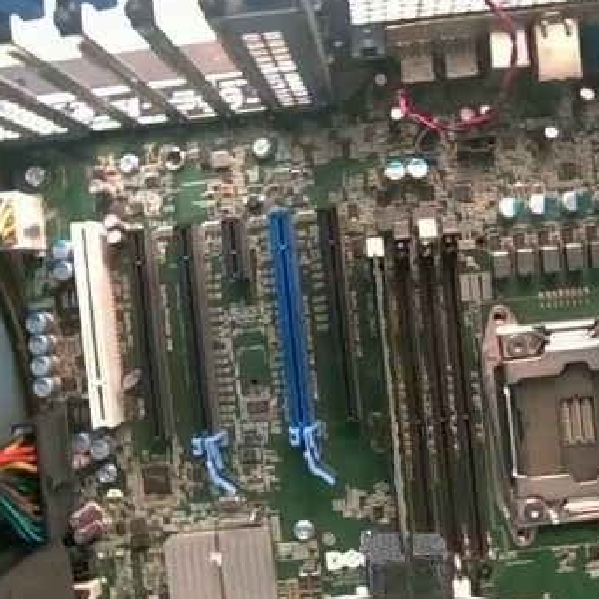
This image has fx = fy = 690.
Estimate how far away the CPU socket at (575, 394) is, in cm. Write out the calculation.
Physical size ≈ 8.5 cm
Opposite edges: (568, 321), (588, 521)
Size in pixels = √((588 − 568)² + (521 − 321)²) = 201 px
Depth = focal length × physical size ÷ size in pixels = 690 × 8.5 ÷ 201 = 29.2 cm
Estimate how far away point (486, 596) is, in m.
0.295
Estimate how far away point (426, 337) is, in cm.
29.6
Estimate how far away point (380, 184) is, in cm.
29.8
